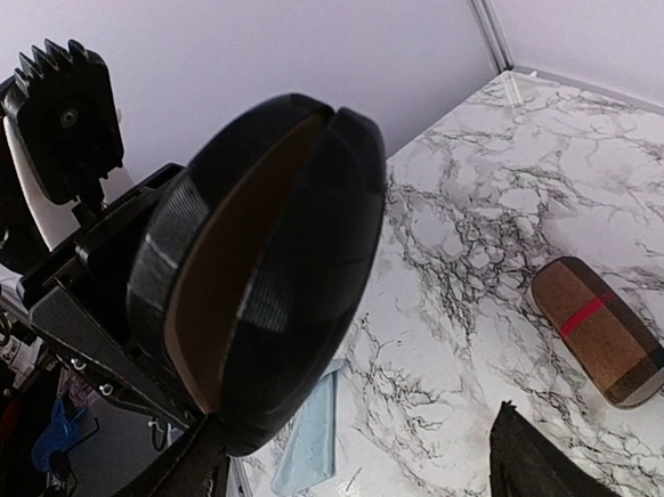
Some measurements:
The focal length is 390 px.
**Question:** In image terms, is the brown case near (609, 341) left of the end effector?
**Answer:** No.

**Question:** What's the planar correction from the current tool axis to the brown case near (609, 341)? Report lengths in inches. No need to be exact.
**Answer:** You'd move 8 in right and 4 in down.

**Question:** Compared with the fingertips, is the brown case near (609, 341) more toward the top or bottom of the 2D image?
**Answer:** The brown case near (609, 341) is closer to the top edge than the fingertips.

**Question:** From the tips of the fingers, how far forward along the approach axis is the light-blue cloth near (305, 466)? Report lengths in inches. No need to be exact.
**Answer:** 6 in.

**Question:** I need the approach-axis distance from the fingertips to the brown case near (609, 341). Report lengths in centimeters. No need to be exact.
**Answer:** 13 cm ahead.

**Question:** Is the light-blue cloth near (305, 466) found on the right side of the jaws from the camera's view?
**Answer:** No.

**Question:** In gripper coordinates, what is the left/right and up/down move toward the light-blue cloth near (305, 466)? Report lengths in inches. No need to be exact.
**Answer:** You'd move 2 in left and 11 in down.

